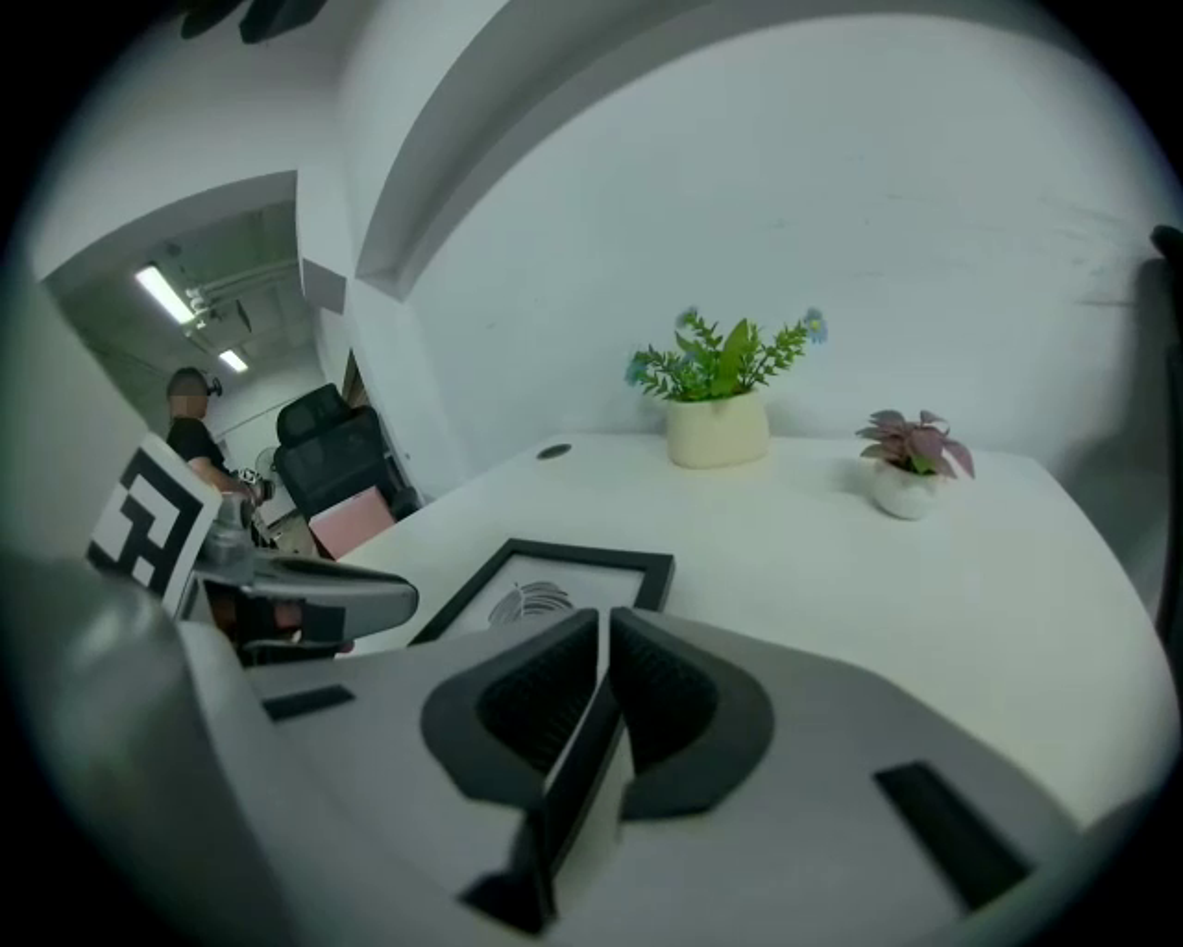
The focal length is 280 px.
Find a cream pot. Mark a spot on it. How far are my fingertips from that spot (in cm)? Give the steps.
Where the fingertips would meet: pixel (581, 600), depth ≈ 10.7 cm
Cream pot: pixel (716, 431), depth ≈ 28.7 cm
Ahead = object depth - fingertip depth = 28.7 - 10.7 = 18.0 cm
Right of the fingertips ≈ 13.4 cm
Down from the fingertips ≈ -9.4 cm
Distance = sqrt(ahead^2 + right^2 + down^2) = sqrt(18.0^2 + 13.4^2 + (-9.4)^2) = 24.3 cm
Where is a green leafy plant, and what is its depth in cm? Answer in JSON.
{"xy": [723, 361], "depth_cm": 28.1}
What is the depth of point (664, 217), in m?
0.30
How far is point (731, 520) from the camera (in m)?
0.22
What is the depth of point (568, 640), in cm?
8.3
